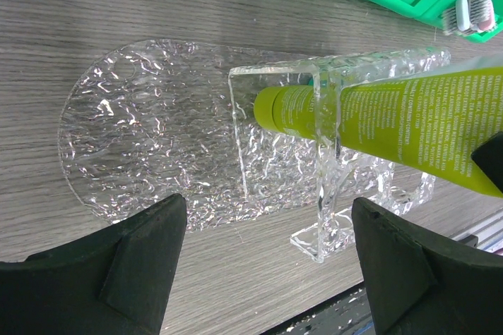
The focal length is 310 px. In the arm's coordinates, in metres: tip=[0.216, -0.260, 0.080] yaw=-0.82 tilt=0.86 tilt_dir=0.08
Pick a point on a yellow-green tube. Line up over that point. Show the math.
Yellow-green tube: at (417, 121)
Spot straight below the gripper: (211, 176)
Error right in the picture ≈ 0.030 m
Error up in the picture ≈ 0.042 m
Picture right, in the arm's axes = (cos(yaw), sin(yaw)) = (cos(-0.82), sin(-0.82)) = (0.682, -0.731)
Picture up, in the arm's axes = (-sin(yaw), cos(yaw)) = (0.731, 0.682)
Move = error right × picture right + error up × picture up = 0.030 × (0.682, -0.731) + 0.042 × (0.731, 0.682) = (0.051, 0.007) m
New position = tip + move = (0.216, -0.260) + (0.051, 0.007) = (0.267, -0.253) m
Distance to move = √(0.051² + 0.007²) = 0.051 m
Lined up before moving (within 0.02 m)? 0.051 ≥ 0.02, so no
